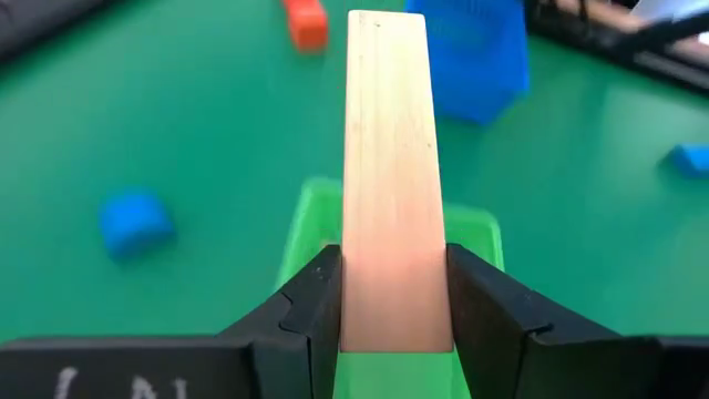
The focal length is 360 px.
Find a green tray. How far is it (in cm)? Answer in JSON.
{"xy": [432, 381], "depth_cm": 19.6}
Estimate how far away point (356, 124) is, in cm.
11.4
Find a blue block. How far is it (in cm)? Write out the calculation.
Location: (136, 223)
Edge pixels: (121, 196), (145, 250)
Span in the image = √((145 − 121)² + (250 − 196)²) = 59 px
Actual span ≈ 3.7 cm
Distance from the camera = focal length × actual span ÷ span in the image = 360 × 3.7 ÷ 59 = 22.6 cm
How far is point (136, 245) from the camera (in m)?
0.22
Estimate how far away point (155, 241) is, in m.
0.22
